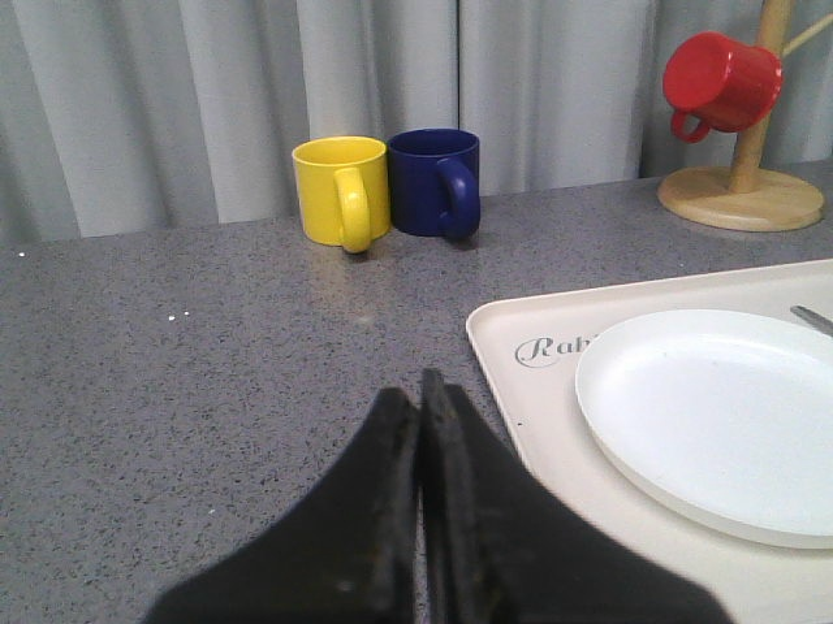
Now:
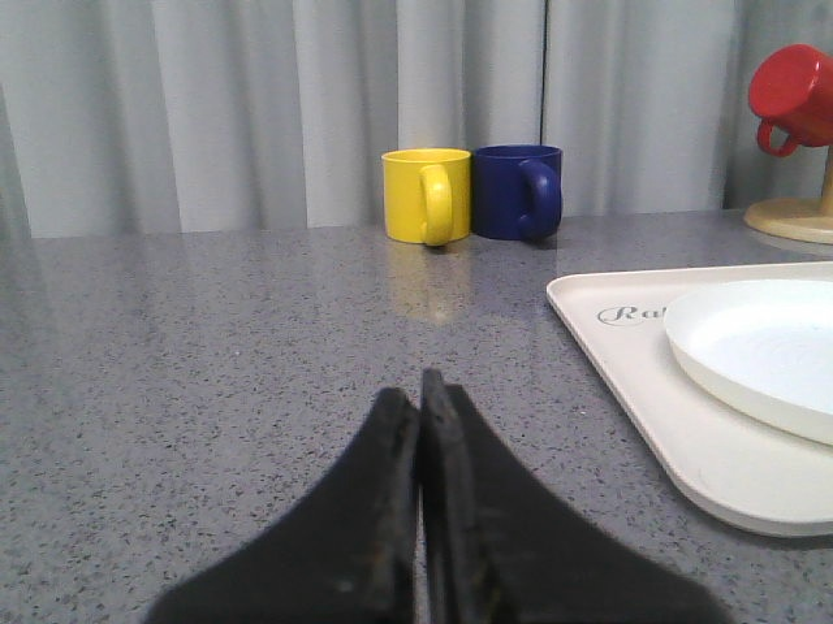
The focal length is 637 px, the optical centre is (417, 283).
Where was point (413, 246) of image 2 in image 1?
[332, 249]
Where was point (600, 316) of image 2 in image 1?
[517, 354]
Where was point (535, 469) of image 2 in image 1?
hidden
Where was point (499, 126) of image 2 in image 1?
[415, 107]
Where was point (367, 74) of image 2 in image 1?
[268, 55]
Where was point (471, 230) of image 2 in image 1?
[392, 224]
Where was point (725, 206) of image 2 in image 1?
[641, 174]
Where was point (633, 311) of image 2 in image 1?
[549, 344]
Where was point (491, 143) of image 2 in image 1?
[408, 127]
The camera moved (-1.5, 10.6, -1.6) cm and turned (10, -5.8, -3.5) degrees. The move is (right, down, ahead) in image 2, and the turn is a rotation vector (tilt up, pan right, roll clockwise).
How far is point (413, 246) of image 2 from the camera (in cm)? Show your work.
Same point in image 1: (332, 249)
Lens distortion: small
Corrected for the turn = (332, 249) rotated by (-10, 5.8, 3.5) degrees = (396, 357)
Shift in y = 357 - 246 = 111 px
Pixels from centre = 357 - 283 = 74 px
Depth = (focal length * move down - pixels from centre * move ahead) / shift = (637 * 10.6 - 74 * (-1.6)) / 111 = (6752.2 - (-118.4)) / 111 = 6870.6 / 111 = 61.9 cm
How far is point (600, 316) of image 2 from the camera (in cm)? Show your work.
Same point in image 1: (517, 354)
Lens distortion: small
Corrected for the turn = (517, 354) rotated by (-10, 5.8, 3.5) degrees = (581, 481)
Shift in y = 481 - 316 = 165 px
Pixels from centre = 481 - 283 = 198 px
Depth = (focal length * move down - pixels from centre * move ahead) / shift = (637 * 10.6 - 198 * (-1.6)) / 165 = (6752.2 - (-316.8)) / 165 = 7069 / 165 = 42.8 cm
